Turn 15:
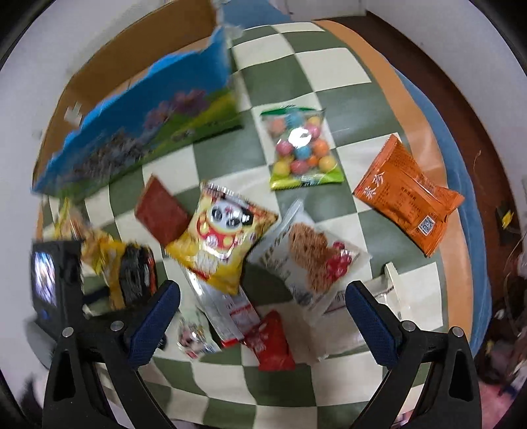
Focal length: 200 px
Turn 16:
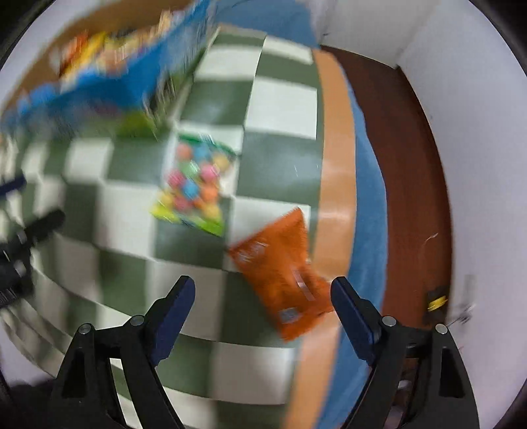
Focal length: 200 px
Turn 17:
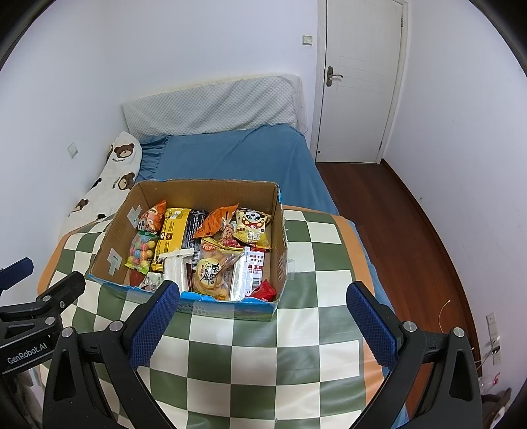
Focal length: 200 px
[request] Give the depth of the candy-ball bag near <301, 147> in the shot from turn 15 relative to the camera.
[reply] Roughly 7.8 inches.
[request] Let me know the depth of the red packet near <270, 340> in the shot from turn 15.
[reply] I'd estimate 7.8 inches.
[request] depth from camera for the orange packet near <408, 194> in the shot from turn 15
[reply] Looks like 6.7 inches.
